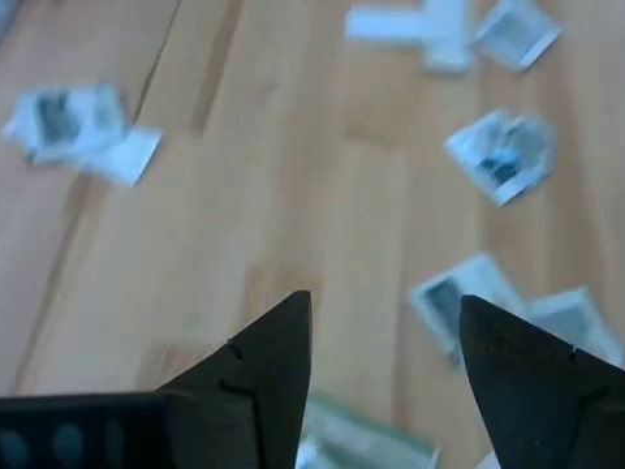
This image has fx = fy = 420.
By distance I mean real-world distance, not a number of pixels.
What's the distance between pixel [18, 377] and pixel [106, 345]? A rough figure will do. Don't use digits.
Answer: four centimetres
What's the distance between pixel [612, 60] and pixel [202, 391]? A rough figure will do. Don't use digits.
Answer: thirty-eight centimetres
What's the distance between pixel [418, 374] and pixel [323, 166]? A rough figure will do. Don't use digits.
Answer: fourteen centimetres
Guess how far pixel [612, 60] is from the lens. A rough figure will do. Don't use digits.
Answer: thirty centimetres
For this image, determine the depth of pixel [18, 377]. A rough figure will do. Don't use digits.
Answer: twenty-two centimetres
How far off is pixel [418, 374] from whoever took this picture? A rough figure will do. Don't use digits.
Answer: twenty-two centimetres
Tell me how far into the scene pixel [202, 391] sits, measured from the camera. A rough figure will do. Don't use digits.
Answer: six centimetres
